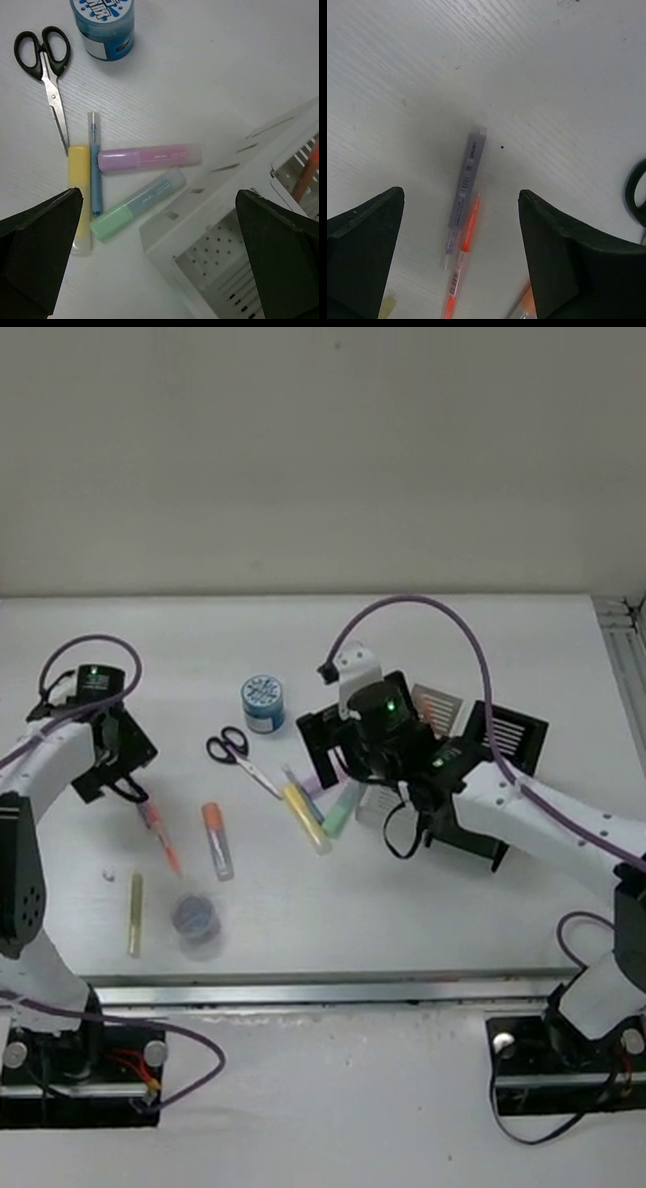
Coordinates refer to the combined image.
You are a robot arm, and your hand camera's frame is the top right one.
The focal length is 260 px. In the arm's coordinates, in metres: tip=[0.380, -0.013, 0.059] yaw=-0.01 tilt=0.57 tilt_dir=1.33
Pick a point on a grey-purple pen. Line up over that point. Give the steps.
Grey-purple pen: at (468, 188)
Spot straight below the gripper: (453, 167)
Error right in the image ≈ 0.010 m
Error up in the image ≈ -0.016 m
Image right, in the arm's axes = (cos(yaw), sin(yaw)) = (cos(-0.01), sin(-0.01)) = (1.000, -0.010)
Image up, in the arm's axes = (-sin(yaw), cos(yaw)) = (0.010, 1.000)
Move = error right × image right + error up × image up = 0.010 × (1.000, -0.010) + (-0.016) × (0.010, 1.000) = (0.010, -0.016) m
Target = tip + move = (0.380, -0.013) + (0.010, -0.016) = (0.390, -0.029) m
Distance to move = √(0.010² + (-0.016)²) = 0.019 m
Lined up already (within 0.02 m)? 0.019 < 0.02, so yes
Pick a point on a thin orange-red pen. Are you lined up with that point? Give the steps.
Thin orange-red pen: at (460, 266)
Spot straight below the gripper: (453, 167)
Error right in the image ≈ 0.005 m
Error up in the image ≈ -0.089 m
Image right, in the arm's axes = (cos(yaw), sin(yaw)) = (cos(-0.01), sin(-0.01)) = (1.000, -0.010)
Image up, in the arm's axes = (-sin(yaw), cos(yaw)) = (0.010, 1.000)
Move = error right × image right + error up × image up = 0.005 × (1.000, -0.010) + (-0.089) × (0.010, 1.000) = (0.004, -0.089) m
Target = tip + move = (0.380, -0.013) + (0.004, -0.089) = (0.384, -0.102) m
Distance to move = √(0.004² + (-0.089)²) = 0.089 m
Lined up (within 0.02 m)? 0.089 ≥ 0.02, so no
